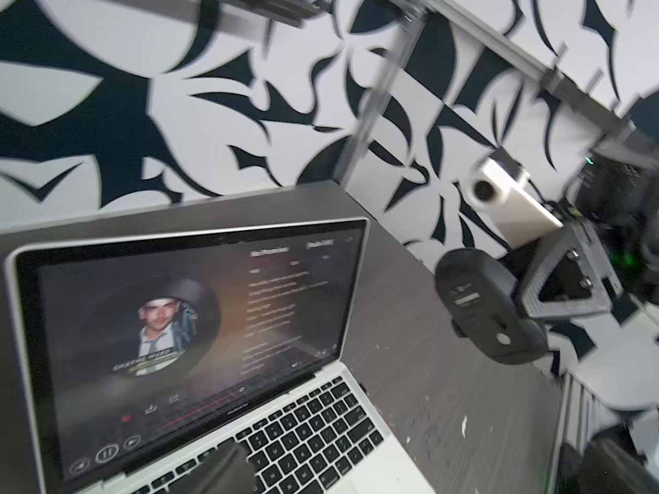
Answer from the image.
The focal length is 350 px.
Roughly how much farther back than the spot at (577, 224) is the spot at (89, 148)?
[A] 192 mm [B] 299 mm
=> B
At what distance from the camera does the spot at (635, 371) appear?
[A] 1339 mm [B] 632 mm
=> B
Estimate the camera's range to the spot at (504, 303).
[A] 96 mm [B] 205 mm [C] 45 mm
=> B
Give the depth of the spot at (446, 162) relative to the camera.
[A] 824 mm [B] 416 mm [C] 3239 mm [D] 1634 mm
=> A
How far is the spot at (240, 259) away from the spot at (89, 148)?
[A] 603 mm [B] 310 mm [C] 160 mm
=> B
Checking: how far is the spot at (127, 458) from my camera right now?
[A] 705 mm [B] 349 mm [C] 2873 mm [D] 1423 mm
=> B
